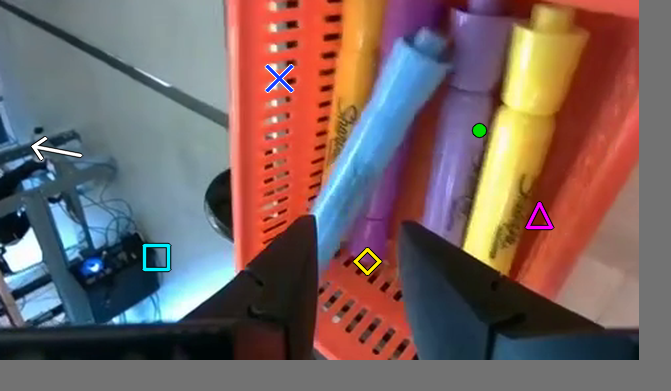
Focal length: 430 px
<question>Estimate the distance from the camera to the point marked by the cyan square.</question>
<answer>290.2 cm.</answer>
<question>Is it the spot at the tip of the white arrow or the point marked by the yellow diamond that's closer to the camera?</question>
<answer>The point marked by the yellow diamond.</answer>
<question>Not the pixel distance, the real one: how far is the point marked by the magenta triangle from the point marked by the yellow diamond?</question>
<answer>7.7 cm.</answer>
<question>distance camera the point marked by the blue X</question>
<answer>15.3 cm.</answer>
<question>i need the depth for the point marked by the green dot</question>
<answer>13.9 cm.</answer>
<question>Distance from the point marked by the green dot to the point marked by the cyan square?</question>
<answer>303.9 cm.</answer>
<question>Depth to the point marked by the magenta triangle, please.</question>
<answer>15.0 cm.</answer>
